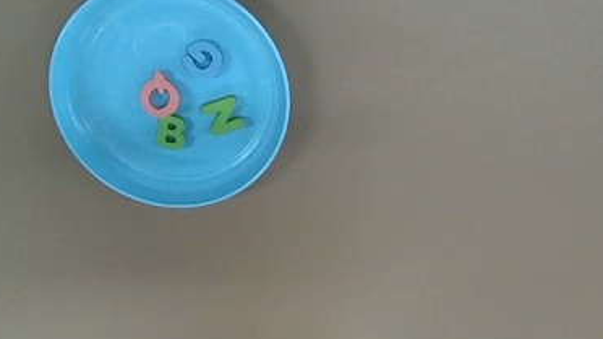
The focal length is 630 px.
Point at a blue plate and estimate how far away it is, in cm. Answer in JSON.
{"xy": [171, 99], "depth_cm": 53.4}
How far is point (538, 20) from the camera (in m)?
0.527
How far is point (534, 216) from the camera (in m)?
0.598
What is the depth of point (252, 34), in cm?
51.6
